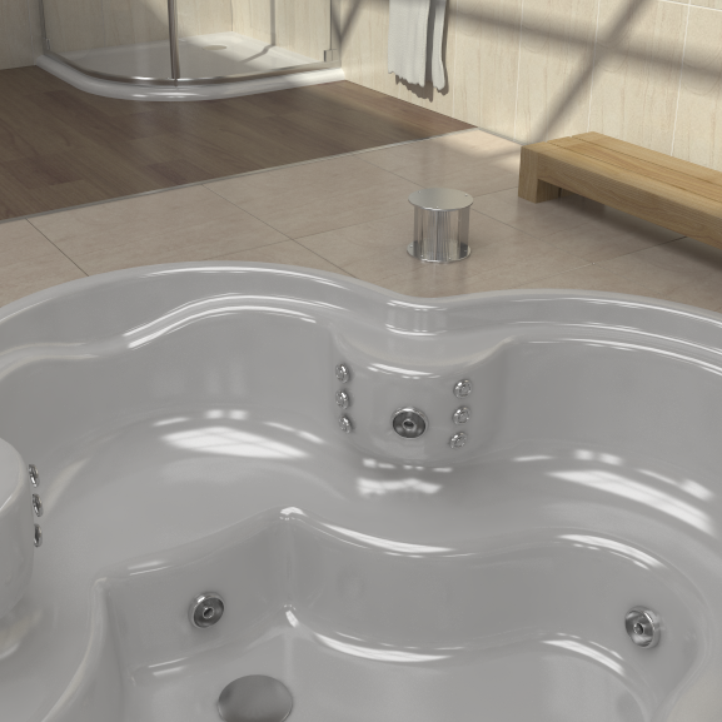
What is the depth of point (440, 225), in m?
2.52
